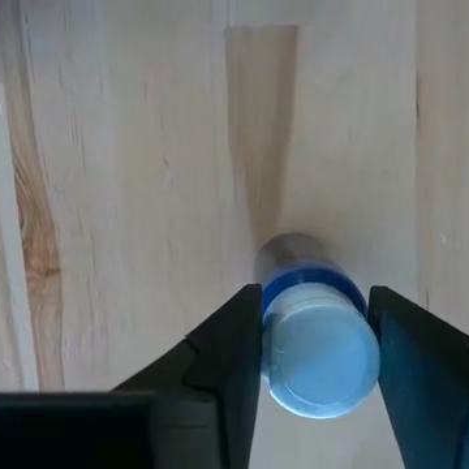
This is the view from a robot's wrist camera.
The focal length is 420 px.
- Lining up with the blue bottle @ column 312, row 352 — what's the left/right and up/down move for the gripper in centimetres? Answer in JSON. Count right and down as positive.
- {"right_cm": -0.2, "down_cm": 0.1}
- Looking at this photo, what's the depth of the blue bottle @ column 312, row 352 in centimetres? Answer in JSON.
- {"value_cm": 9.4}
